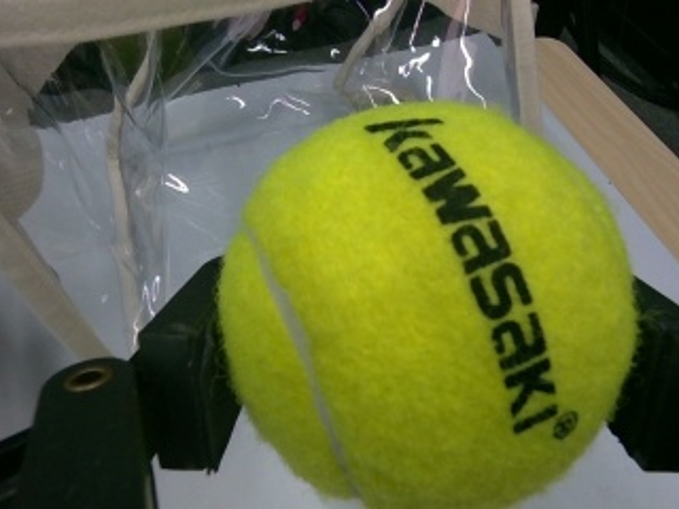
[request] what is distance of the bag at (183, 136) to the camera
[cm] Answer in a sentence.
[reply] The bag at (183, 136) sits about 36.9 centimeters away.
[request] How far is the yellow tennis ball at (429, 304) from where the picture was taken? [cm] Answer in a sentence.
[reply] That's 5.3 centimeters.
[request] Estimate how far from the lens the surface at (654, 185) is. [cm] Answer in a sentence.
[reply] It's roughly 37.0 centimeters from the lens.
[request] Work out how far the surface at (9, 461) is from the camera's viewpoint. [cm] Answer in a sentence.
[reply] It's about 6.4 centimeters away.
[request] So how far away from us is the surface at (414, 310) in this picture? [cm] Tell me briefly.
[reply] About 5.3 centimeters from the camera.
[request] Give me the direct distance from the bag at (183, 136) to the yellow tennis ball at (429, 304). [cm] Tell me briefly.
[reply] Close to 35.6 centimeters.
